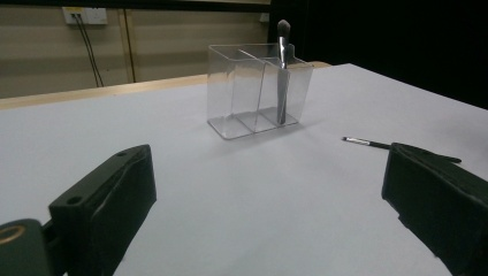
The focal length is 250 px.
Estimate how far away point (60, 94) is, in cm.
41.4
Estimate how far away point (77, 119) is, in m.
0.317
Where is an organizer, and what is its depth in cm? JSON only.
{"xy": [257, 91], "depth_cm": 29.2}
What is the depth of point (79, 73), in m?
1.239
